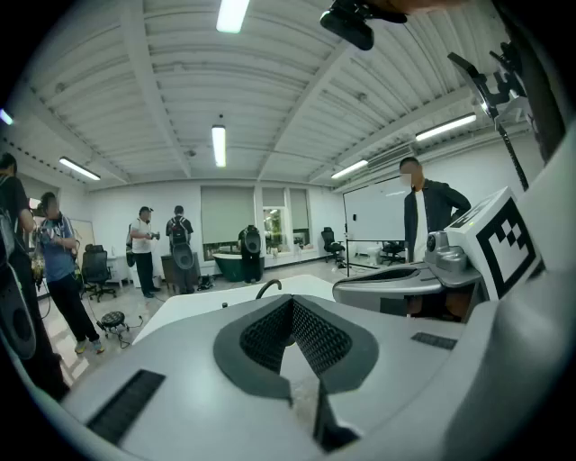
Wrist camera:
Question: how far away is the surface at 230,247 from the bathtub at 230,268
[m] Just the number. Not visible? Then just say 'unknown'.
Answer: 0.94

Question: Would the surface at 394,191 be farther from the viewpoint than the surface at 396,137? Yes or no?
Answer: no

